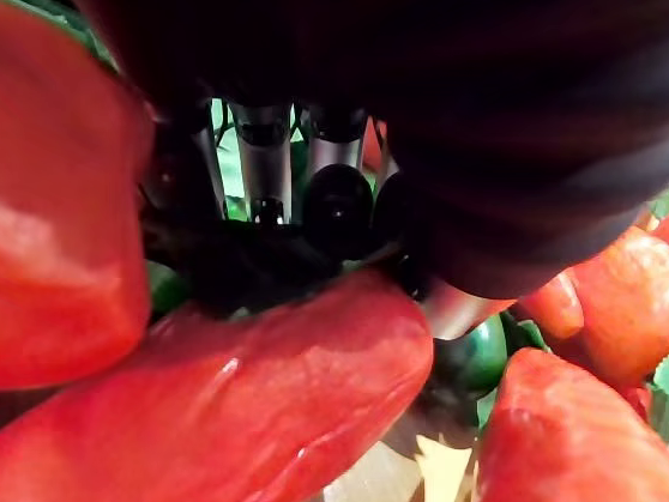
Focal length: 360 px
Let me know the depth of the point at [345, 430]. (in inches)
about 2.7in
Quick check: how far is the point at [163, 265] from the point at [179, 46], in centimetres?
about 5.5cm
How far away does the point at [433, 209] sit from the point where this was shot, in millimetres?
about 71mm
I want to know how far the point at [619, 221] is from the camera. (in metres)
about 0.068m
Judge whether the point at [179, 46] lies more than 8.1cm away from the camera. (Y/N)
N
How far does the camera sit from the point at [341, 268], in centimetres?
about 9.7cm
